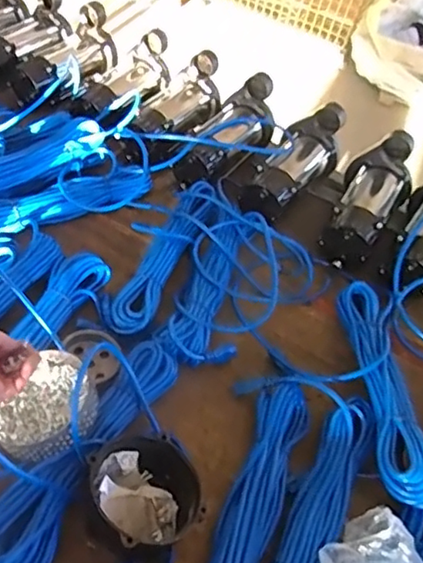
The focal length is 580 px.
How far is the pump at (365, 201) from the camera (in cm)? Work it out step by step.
Endpoints: (410, 135), (325, 259)
True span ≈ 26.7 cm
Span in pixels = √((410 − 325)² + (259 − 135)²) = 150 px
Depth = focal length × true span / span in pixels = 580 × 26.7 / 150 = 103.2 cm
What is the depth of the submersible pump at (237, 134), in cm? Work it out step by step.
Endpoints: (175, 181), (272, 85)
True span ≈ 26.2 cm
Span in pixels = √((272 − 175)² + (181 − 85)²) = 136 px
Depth = focal length × true span / span in pixels = 580 × 26.2 / 136 = 111.7 cm
